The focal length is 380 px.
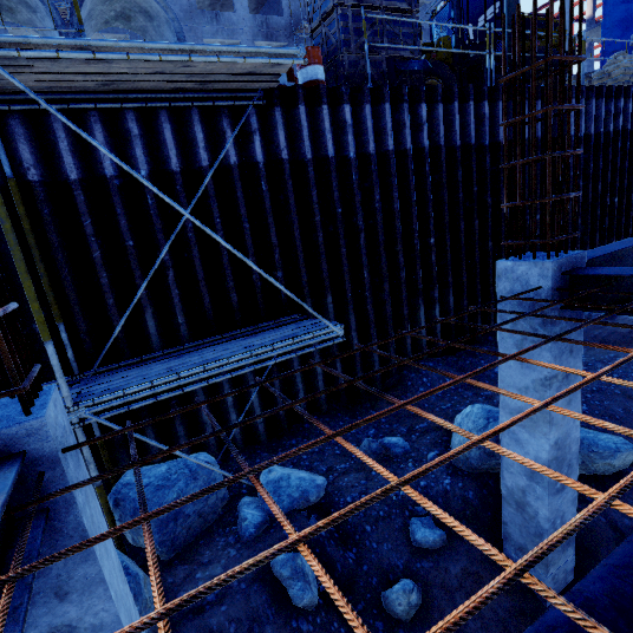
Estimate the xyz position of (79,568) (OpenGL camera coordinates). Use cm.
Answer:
(-138, -147, -204)

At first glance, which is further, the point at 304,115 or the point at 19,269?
the point at 304,115

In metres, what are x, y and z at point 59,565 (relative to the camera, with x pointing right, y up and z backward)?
(-1.46, -1.41, -1.99)

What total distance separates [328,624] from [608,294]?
4797 millimetres

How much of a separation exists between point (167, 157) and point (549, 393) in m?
6.28

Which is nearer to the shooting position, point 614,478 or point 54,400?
point 54,400

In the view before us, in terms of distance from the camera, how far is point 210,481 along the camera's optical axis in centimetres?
538

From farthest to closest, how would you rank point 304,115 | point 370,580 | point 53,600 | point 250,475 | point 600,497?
point 304,115
point 370,580
point 53,600
point 250,475
point 600,497

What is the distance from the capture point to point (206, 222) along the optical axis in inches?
259

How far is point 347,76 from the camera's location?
8374 millimetres

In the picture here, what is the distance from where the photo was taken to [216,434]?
1.98 m

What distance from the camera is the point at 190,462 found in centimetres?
537

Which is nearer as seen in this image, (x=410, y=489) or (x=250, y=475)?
(x=410, y=489)

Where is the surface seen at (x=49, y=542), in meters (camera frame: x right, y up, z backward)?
(-1.49, -1.26, -1.95)

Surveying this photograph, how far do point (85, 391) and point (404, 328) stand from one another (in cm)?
670

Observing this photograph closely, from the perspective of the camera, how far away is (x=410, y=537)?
5491 mm

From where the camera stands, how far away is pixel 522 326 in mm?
4345

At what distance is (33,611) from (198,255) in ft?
17.3

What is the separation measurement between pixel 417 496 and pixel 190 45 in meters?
5.35

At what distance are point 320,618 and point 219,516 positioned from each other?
1.94 meters

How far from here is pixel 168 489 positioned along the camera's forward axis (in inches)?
194

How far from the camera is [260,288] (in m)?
7.12

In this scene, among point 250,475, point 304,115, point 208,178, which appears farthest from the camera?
point 304,115
